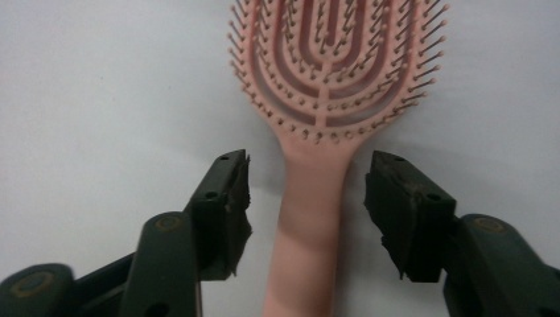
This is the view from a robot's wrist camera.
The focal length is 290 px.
Can you tell how far pixel (303, 175) is from the camera (inches)? Answer: 3.9 inches.
How far does the camera sit from the pink hairbrush at (317, 132) (inches)? Answer: 3.9 inches.
Pixel (293, 222) is how far from the camera (inches)? Answer: 3.9 inches.
Looking at this photo, what's the depth of pixel (219, 24) (inches)? Answer: 4.6 inches.
Estimate the camera's range to pixel (395, 131). I need it in inches. Answer: 4.5 inches.
